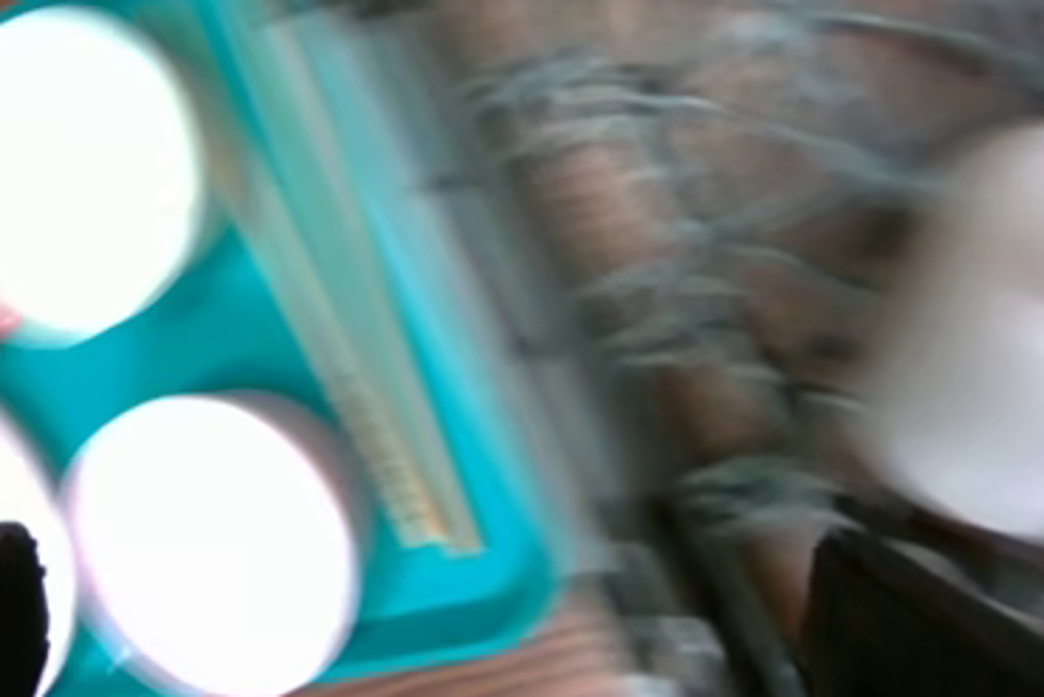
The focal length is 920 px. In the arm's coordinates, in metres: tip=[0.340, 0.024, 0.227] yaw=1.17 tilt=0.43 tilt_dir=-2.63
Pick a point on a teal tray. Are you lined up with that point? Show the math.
Teal tray: pixel (450, 608)
Where the gripper would land: (657, 234)
Error right in the image ≈ -0.073 m
Error up in the image ≈ -0.156 m
Image right, in the arm's axes = (cos(yaw), sin(yaw)) = (cos(1.17), sin(1.17)) = (0.390, 0.921)
Image up, in the arm's axes = (-sin(yaw), cos(yaw)) = (-0.921, 0.390)
Move = error right × image right + error up × image up = -0.073 × (0.390, 0.921) + (-0.156) × (-0.921, 0.390) = (0.115, -0.128) m
Goal = tip + move = (0.340, 0.024) + (0.115, -0.128) = (0.455, -0.104) m
Length of the move = √(0.115² + (-0.128)²) = 0.172 m
Lined up (within 0.02 m)? 0.172 ≥ 0.02, so no
